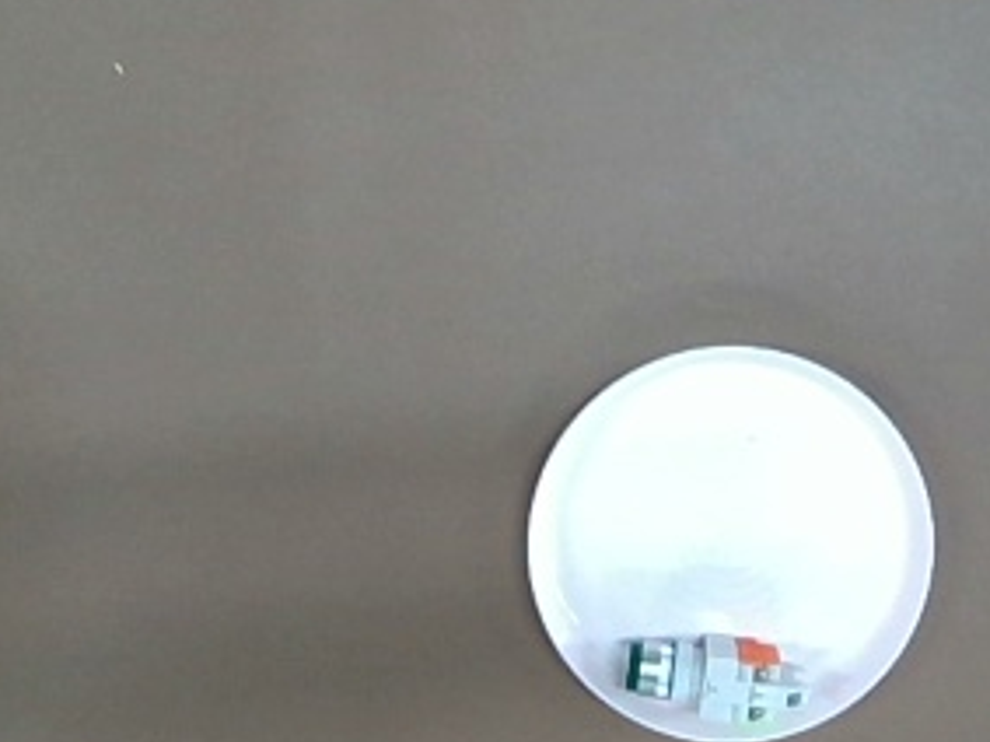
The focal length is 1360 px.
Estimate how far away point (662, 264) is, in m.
0.624
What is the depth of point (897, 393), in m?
0.626
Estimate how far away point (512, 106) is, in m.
0.618
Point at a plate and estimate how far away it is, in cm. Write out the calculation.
Pixel: (729, 491)
Edges: (529, 546), (932, 546)
Span in the image = 932 − 529 = 403 px
Actual span ≈ 18.5 cm
Distance from the camera = focal length × actual span ÷ span in the image = 1360 × 18.5 ÷ 403 = 62.4 cm
